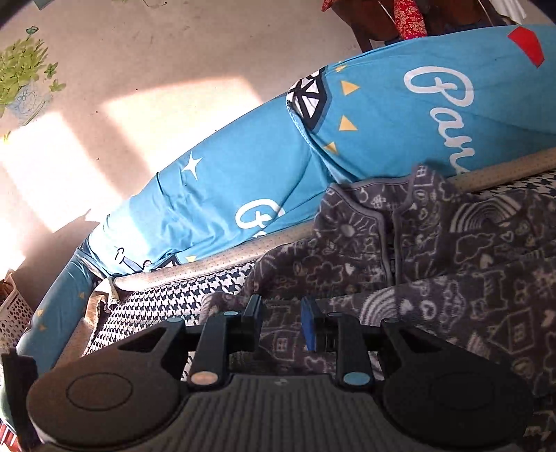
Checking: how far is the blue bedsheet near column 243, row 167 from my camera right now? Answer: About 13.7in.
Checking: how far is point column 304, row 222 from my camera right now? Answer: About 13.6in.
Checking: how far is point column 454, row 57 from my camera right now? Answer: About 7.4in.
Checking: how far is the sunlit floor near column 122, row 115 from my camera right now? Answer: About 27.8in.
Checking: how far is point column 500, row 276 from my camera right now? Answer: About 5.6in.
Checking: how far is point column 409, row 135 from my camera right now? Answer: About 10.0in.
